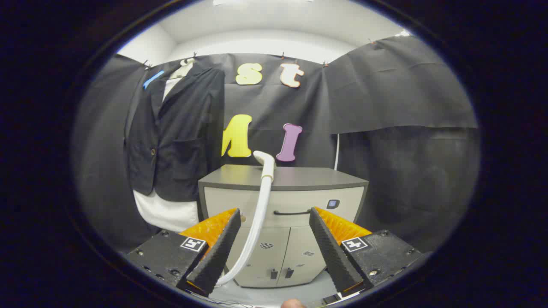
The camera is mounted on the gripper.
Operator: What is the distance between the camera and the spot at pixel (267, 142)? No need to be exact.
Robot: ~93 cm.
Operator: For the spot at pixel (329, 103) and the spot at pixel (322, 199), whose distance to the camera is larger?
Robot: The spot at pixel (329, 103).
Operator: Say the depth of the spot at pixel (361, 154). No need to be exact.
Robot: ~72 cm.
